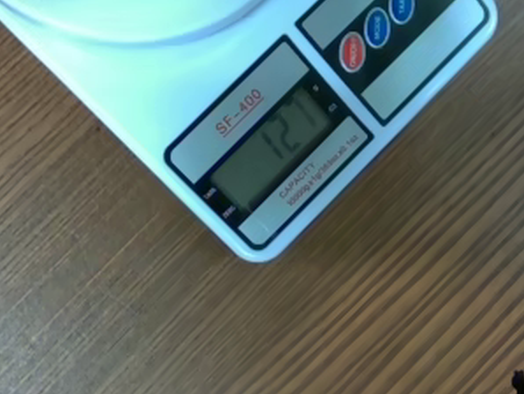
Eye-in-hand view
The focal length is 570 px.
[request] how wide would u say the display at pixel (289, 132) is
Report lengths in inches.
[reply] about 0.8 inches
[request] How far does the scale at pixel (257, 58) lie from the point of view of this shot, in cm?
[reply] about 22.1 centimetres
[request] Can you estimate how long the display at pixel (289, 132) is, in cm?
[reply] about 5.2 centimetres
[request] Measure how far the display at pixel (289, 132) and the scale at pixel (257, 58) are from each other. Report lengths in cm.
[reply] about 3.1 centimetres
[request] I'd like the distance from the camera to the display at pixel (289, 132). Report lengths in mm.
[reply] about 227 millimetres
